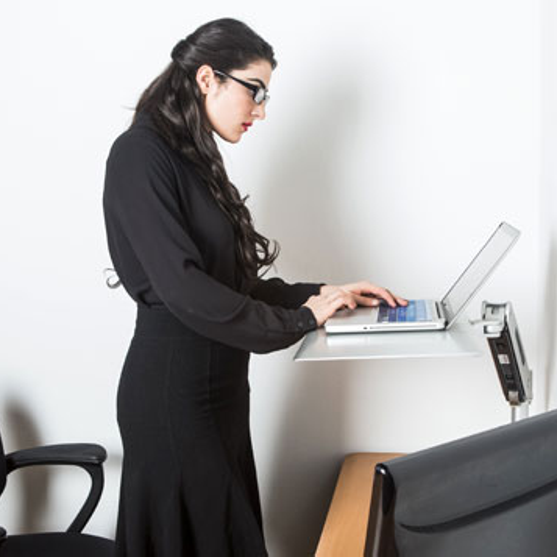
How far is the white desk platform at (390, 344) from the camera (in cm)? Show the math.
Edge pixels: (299, 346), (484, 339)
Real size ~ 33.4 cm
Apparent size = sqrt((484 - 299)**2 + (346 - 339)**2) = 185 px
Focal length ~ 950 px
Distance = focal length * real size / apparent size = 950 * 33.4 / 185 = 171.5 cm
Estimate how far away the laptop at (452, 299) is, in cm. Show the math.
Edge pixels: (327, 334), (517, 229)
Real size ~ 44.0 cm
Apparent size = sqrt((517 - 327)**2 + (334 - 229)**2) = 217 px
Distance = focal length * real size / apparent size = 950 * 44.0 / 217 = 192.6 cm
